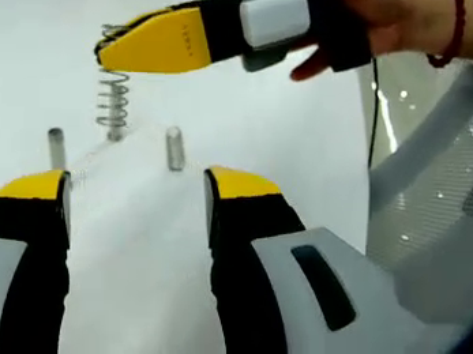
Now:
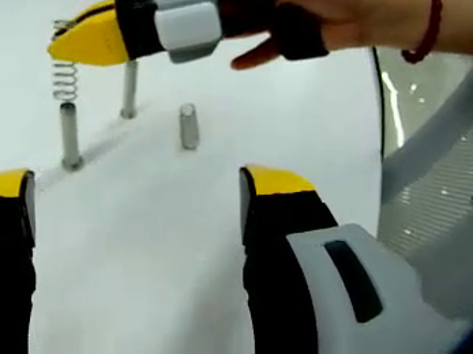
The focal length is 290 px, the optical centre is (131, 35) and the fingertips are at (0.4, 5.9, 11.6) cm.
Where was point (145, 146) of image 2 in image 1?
[132, 167]
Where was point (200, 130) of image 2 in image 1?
[186, 151]
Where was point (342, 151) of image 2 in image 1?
[328, 166]
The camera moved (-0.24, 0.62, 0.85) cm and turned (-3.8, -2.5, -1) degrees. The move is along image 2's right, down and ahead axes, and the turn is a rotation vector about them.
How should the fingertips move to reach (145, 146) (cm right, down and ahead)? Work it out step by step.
Same point in image 1: (132, 167)
Lens distortion: too large to triangulate
Depth by eye ≈ 23.5 cm
Right of the camera ≈ 1.2 cm
Down from the camera ≈ 9.5 cm
Offset = (right, down, depth) − fingertips = (1.2, 9.5, 23.5) − (0.4, 5.9, 11.6) = (0.8, 3.6, 11.9) cm
Would the fingertips close on that exact spot? no
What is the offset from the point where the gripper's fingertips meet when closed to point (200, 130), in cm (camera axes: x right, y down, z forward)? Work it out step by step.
Same point in image 1: (186, 151)
Lens distortion: small
With the camera's turn undone = (186, 151) rotated by (3.8, 2.5, 1) degrees = (196, 131)
Disparity in x = 196 − 200 = -4 px, too small to triangulate
Depth by eye ≈ 25.8 cm
Right of the camera ≈ 6.5 cm
Down from the camera ≈ 9.0 cm
Offset = (right, down, depth) − fingertips = (6.5, 9.0, 25.8) − (0.4, 5.9, 11.6) = (6.1, 3.1, 14.2) cm
Would the fingertips close on that exact spot? no
